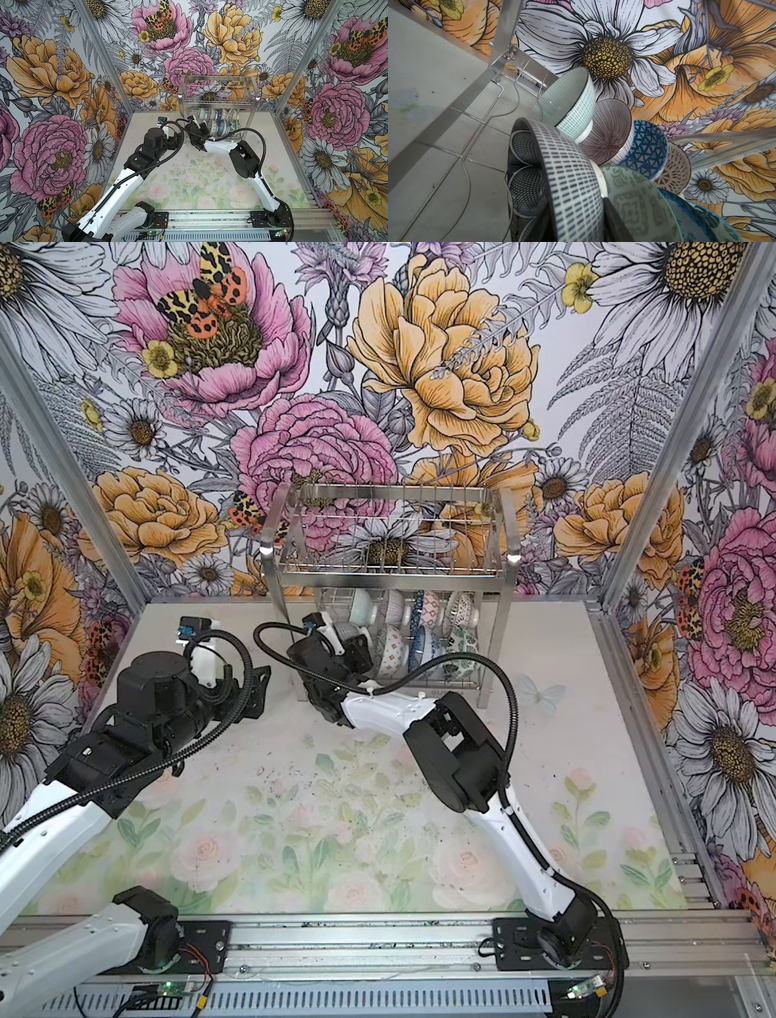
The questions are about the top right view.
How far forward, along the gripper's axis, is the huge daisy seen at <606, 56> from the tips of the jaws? Around 0.246 meters
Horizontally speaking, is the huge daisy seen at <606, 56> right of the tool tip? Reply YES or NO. YES
